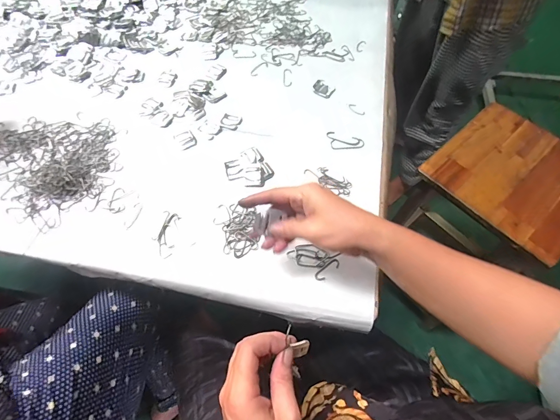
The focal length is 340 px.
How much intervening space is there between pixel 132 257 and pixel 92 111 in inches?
11.51

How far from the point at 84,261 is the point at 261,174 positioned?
26.8 cm

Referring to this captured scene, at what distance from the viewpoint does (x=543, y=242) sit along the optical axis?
0.64 meters

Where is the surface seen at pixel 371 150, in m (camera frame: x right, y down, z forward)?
(0.140, -0.091, 0.522)

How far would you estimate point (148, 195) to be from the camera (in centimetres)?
49.1

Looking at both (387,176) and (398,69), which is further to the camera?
(398,69)

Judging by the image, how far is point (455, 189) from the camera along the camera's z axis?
68.6cm

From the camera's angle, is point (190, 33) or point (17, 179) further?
point (190, 33)

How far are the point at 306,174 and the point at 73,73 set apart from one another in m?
0.47

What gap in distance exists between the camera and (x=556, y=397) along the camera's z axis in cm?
27.2

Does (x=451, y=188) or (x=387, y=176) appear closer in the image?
(x=387, y=176)

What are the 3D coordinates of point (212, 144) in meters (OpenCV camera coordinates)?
(-0.108, -0.105, 0.536)

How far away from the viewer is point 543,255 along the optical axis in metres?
0.63

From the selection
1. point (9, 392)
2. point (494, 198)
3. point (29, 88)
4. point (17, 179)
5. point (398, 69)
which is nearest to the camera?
point (9, 392)

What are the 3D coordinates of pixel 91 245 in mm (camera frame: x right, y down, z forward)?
(-257, 48, 457)

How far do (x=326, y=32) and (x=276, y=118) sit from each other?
9.72 inches

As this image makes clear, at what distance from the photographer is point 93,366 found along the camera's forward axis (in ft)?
1.50

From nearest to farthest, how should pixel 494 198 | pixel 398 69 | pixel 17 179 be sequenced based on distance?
pixel 17 179, pixel 494 198, pixel 398 69

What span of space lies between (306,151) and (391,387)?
333mm

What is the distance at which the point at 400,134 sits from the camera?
48.49 inches

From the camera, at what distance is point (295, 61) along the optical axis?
630mm

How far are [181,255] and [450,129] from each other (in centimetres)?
92.9

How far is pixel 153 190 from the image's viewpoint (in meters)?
0.50
